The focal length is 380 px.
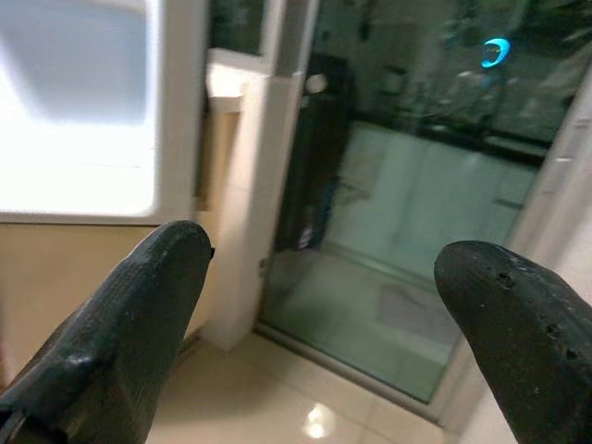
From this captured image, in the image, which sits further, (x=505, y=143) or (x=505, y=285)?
(x=505, y=143)

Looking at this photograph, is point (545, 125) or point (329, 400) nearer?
point (545, 125)

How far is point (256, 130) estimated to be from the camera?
0.820 m

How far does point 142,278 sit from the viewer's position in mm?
69

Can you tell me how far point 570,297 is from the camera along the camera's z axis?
0.223ft

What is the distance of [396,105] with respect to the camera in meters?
0.889

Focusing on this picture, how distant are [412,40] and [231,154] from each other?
489mm

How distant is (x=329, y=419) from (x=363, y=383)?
0.564 feet

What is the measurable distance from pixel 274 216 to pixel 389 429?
655 millimetres

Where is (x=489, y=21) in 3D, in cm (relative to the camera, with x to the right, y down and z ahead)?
(41.6, -42.3, 79.4)

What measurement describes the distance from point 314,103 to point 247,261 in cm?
43.2

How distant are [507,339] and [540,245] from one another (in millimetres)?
790

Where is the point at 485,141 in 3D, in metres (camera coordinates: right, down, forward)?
(0.434, -0.177, 0.851)

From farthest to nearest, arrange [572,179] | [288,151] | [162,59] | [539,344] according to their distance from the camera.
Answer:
[288,151] > [572,179] > [162,59] > [539,344]

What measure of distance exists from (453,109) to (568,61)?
233 millimetres

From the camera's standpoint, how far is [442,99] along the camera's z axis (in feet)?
2.791

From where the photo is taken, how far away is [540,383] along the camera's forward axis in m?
0.067

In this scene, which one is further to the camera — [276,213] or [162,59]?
[276,213]

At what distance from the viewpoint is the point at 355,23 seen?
865mm

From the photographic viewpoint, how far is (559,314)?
65mm

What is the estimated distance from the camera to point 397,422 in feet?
3.395

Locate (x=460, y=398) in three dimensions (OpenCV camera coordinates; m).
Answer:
(0.430, 0.467, 0.972)

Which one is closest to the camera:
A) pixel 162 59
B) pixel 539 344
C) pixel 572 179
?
pixel 539 344
